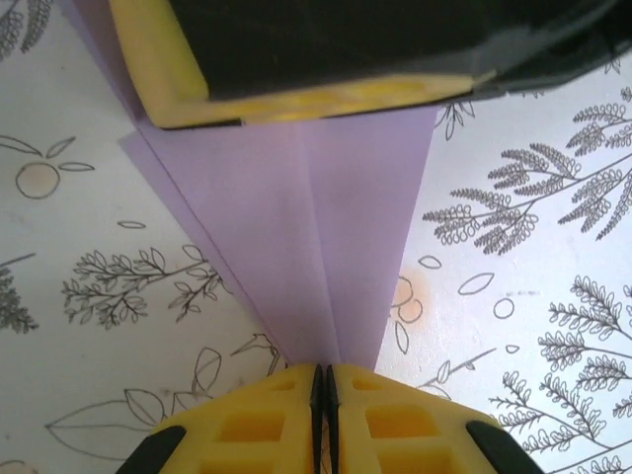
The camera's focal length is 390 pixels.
**Question:** How do point (554, 338) and point (157, 202) compare, which is closer to the camera? Tell me briefly.
**Answer:** That's point (157, 202).

**Question:** How do point (82, 437) and point (540, 197) compare, which is closer to the camera? Tell me briefly.
**Answer:** That's point (82, 437).

**Question:** If you measured straight from point (82, 437) to point (84, 178) with a ruler, what would you get? No need to be exact. Tell me briefly.
**Answer:** It's about 59 millimetres.

**Question:** I'd like the distance from the camera to point (84, 178). No need to be exact. Tell me briefly.
**Answer:** Roughly 85 millimetres from the viewpoint.

**Question:** How far is point (157, 202) to point (444, 273)? No need to be exact. Tell me briefly.
**Answer:** Close to 74 millimetres.

